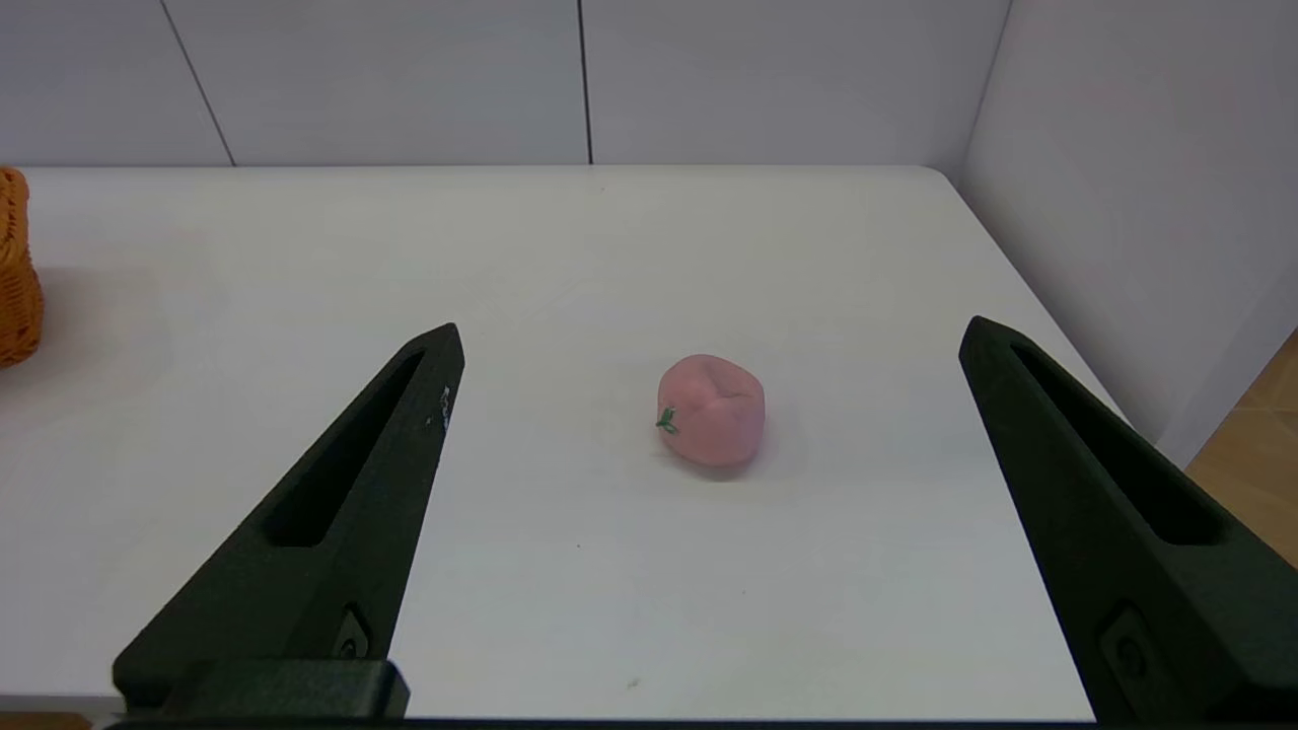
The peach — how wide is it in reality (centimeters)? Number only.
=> 5.3
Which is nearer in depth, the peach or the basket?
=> peach
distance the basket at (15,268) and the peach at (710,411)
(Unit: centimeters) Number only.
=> 43.5
